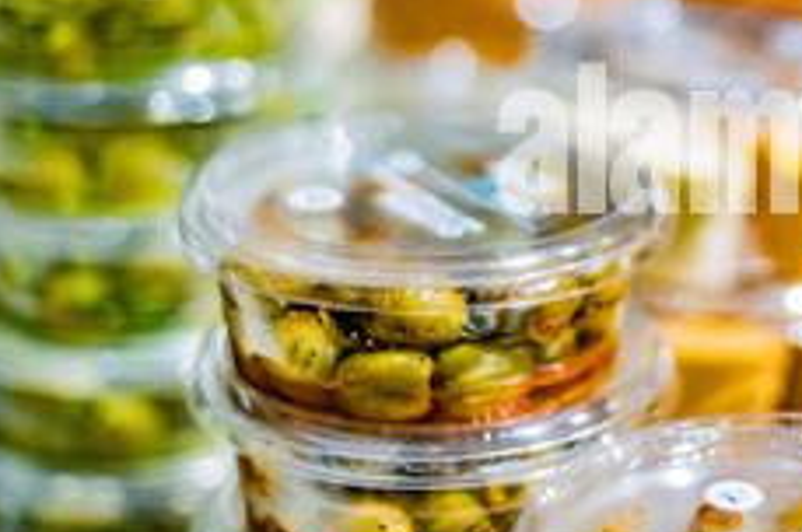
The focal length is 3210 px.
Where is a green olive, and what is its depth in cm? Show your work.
Position in the image: (386, 386)
Edges: (334, 390), (432, 386)
Apparent size = sqrt((432 - 334)**2 + (390 - 386)**2) = 98 px
Physical size ~ 2.4 cm
Distance = focal length * physical size / apparent size = 3210 * 2.4 / 98 = 78.6 cm
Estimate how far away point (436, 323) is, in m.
0.776
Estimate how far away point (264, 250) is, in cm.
79.3
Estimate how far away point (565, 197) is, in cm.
84.2
